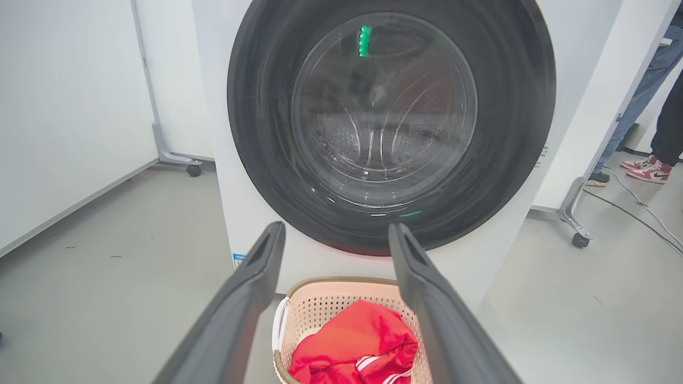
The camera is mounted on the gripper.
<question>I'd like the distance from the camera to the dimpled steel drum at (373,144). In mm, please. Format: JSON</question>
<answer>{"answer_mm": 466}</answer>
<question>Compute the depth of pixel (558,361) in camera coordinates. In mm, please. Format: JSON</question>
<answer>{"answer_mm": 471}</answer>
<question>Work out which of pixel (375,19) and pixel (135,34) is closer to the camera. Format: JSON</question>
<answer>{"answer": "pixel (375,19)"}</answer>
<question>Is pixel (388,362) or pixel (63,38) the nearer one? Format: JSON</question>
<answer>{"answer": "pixel (388,362)"}</answer>
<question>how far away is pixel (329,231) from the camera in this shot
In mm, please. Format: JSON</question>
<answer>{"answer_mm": 466}</answer>
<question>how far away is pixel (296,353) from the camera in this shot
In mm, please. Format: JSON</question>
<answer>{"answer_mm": 431}</answer>
